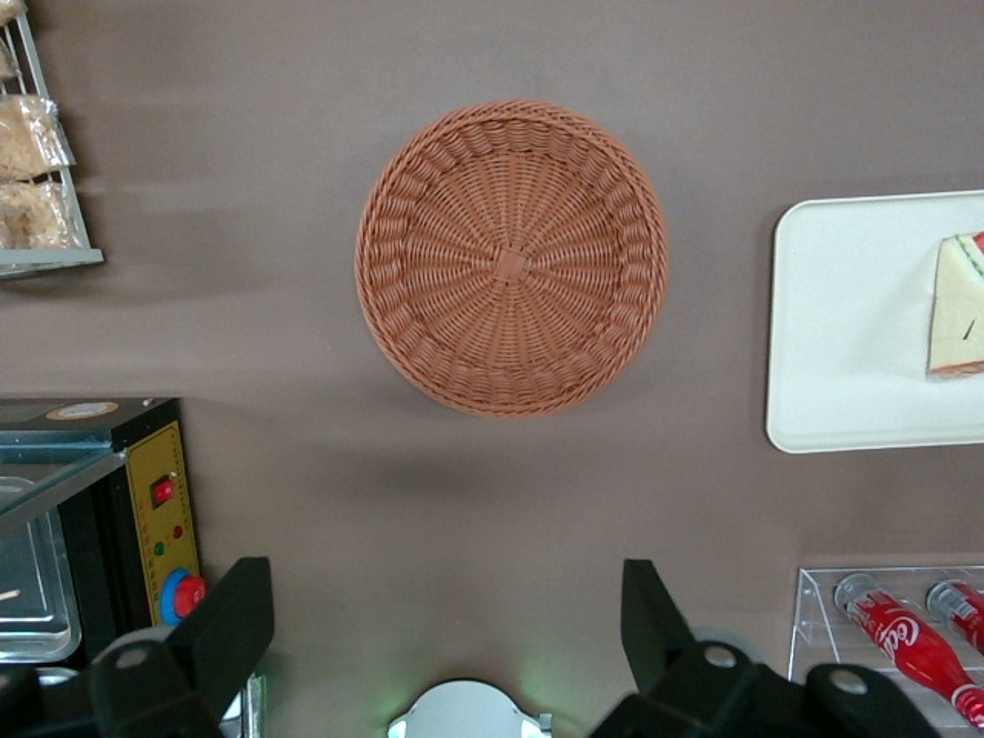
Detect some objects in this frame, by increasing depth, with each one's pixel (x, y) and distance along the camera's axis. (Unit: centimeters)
- black toaster oven: [99, 545]; 54.1 cm
- gray metal rack: [26, 66]; 55.7 cm
- packaged bread: [40, 217]; 56.2 cm
- red soda bottle: [917, 651]; 57.3 cm
- round wicker basket: [511, 260]; 59.5 cm
- clear plastic tray: [39, 614]; 59.9 cm
- white rectangular tray: [854, 279]; 60.9 cm
- clear plastic tray: [821, 634]; 70.4 cm

